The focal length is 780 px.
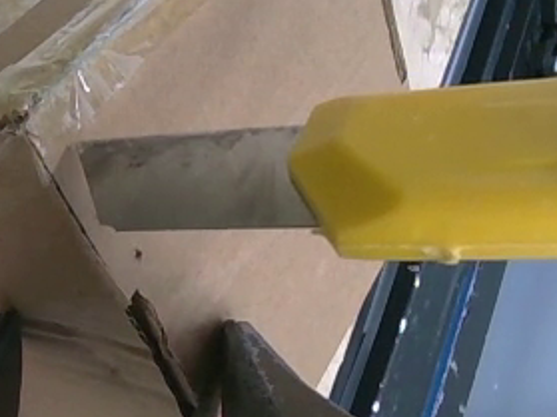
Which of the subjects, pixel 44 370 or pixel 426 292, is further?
pixel 426 292

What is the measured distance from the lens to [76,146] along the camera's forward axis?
0.11 meters

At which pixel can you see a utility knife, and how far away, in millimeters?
[548,184], 75 millimeters

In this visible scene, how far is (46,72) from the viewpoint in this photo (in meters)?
0.11

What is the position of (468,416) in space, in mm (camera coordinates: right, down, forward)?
(109, 121, 474)

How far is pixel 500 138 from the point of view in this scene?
0.08m

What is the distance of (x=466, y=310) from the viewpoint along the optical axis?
17.78 inches

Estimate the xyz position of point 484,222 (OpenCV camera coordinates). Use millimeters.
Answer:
(19, 1, 77)

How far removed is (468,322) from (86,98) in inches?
15.01

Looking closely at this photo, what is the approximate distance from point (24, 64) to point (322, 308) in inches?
3.65

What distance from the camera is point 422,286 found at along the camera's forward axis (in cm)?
40.2

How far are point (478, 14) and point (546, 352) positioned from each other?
0.30 meters

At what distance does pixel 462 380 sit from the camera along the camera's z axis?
45.5cm

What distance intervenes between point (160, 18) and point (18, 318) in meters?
0.06

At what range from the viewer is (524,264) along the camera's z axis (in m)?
0.55

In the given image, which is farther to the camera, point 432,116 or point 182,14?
point 182,14

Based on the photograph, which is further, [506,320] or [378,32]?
[506,320]

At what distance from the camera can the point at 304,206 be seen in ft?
0.29
